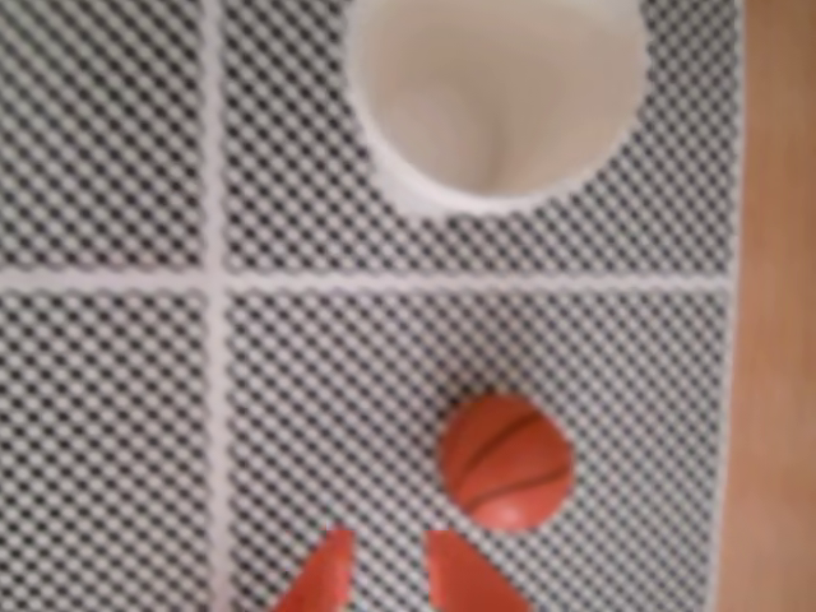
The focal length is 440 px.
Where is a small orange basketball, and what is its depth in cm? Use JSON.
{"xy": [506, 460], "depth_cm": 18.7}
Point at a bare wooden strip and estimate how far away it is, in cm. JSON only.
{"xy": [778, 307], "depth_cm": 26.1}
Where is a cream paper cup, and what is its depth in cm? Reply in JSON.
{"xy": [497, 96], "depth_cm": 15.6}
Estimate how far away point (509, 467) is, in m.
0.186
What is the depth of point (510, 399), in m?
0.209
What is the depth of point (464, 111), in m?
0.164
